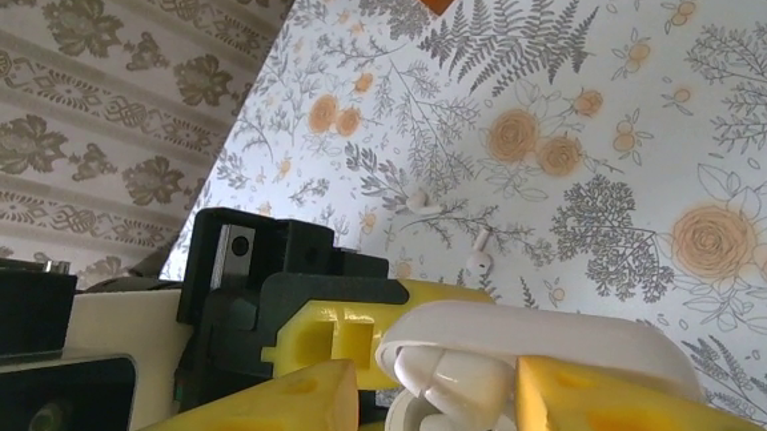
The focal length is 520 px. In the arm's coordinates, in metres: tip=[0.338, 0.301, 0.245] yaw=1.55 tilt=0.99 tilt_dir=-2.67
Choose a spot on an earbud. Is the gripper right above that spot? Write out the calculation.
Earbud: at (458, 389)
Where the gripper would land: (436, 382)
Error right in the picture ≈ 0.005 m
Error up in the picture ≈ -0.002 m
Picture right, in the arm's axes = (cos(yaw), sin(yaw)) = (cos(1.55), sin(1.55)) = (0.021, 1.000)
Picture up, in the arm's axes = (-sin(yaw), cos(yaw)) = (-1.000, 0.021)
Move = error right · picture right + error up · picture up = 0.005 · (0.021, 1.000) + (-0.002) · (-1.000, 0.021) = (0.002, 0.005) m
Goal = tip + move = (0.338, 0.301) + (0.002, 0.005) = (0.340, 0.306) m
Length of the move = √(0.002² + 0.005²) = 0.005 m
Lined up (within 0.02 m)? 0.005 < 0.02, so yes
